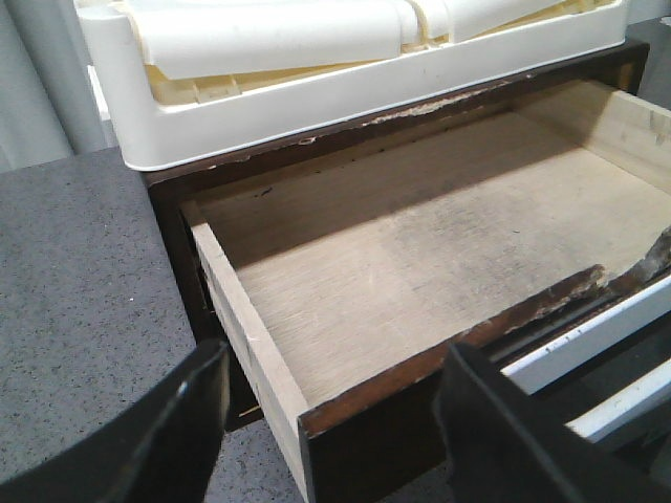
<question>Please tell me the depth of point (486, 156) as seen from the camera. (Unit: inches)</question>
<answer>Depth: 16.5 inches.</answer>
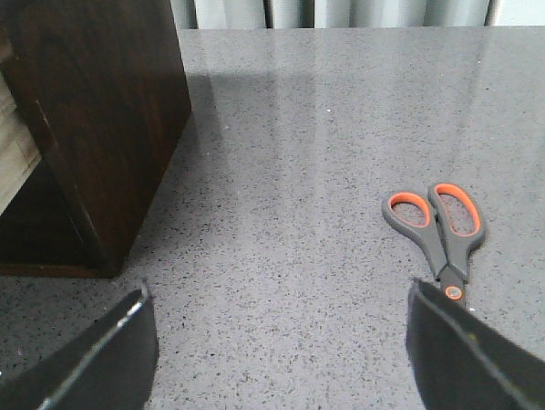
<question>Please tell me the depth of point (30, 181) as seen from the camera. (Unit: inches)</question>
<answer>Depth: 11.0 inches.</answer>
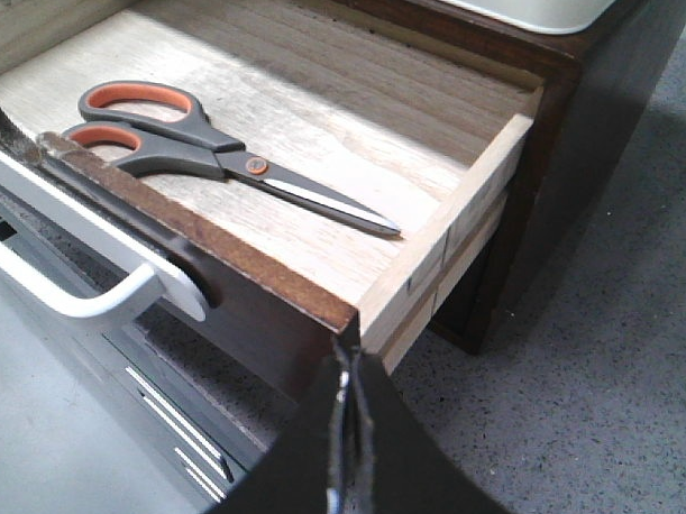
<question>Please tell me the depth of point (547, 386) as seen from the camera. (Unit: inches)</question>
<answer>Depth: 13.1 inches.</answer>
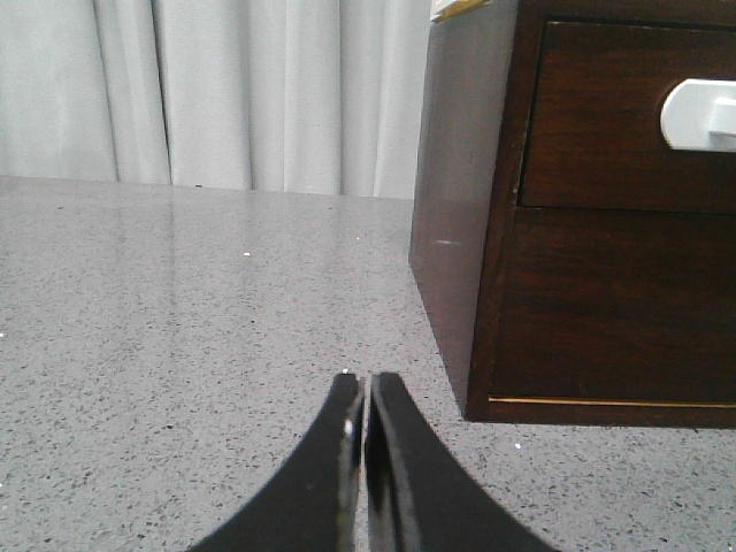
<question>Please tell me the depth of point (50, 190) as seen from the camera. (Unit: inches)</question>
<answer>Depth: 27.7 inches.</answer>
